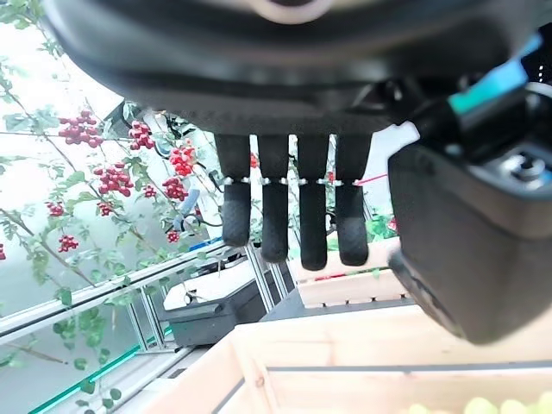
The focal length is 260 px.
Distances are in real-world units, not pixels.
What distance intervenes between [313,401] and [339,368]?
67 millimetres

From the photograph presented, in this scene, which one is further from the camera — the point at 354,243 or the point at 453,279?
the point at 354,243

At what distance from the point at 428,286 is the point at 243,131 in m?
0.072

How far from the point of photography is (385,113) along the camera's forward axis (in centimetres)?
6.1

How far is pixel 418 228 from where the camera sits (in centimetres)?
7.3

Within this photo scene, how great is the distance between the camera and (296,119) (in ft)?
0.216

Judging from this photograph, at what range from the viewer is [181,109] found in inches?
2.41

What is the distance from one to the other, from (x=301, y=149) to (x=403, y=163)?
2.16 inches

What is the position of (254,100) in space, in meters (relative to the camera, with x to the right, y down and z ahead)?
(-0.008, -0.025, 0.057)

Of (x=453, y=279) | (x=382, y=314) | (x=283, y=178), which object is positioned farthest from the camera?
(x=382, y=314)

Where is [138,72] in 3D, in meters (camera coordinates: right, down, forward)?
(-0.029, -0.027, 0.050)

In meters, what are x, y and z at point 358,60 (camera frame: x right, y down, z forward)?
(0.012, -0.028, 0.048)

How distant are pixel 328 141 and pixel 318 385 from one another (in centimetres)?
33.0

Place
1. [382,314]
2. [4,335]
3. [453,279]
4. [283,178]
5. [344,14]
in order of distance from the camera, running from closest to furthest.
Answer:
1. [344,14]
2. [453,279]
3. [283,178]
4. [382,314]
5. [4,335]

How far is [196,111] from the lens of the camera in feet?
0.205

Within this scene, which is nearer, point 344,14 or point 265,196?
point 344,14

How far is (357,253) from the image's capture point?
0.439ft

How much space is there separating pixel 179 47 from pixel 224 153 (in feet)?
0.210

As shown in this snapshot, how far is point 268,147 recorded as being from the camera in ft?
0.367

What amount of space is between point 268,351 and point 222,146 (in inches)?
12.95

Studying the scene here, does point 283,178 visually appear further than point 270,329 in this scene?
No

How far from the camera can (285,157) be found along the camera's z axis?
119 mm

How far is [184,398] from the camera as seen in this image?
29.1 cm
